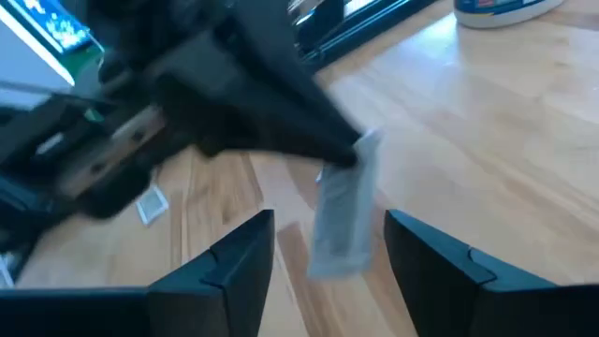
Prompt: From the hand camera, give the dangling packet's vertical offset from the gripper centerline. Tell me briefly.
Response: Just 0.1 inches up.

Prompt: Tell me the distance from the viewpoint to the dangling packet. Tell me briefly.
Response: 4.4 inches, roughly.

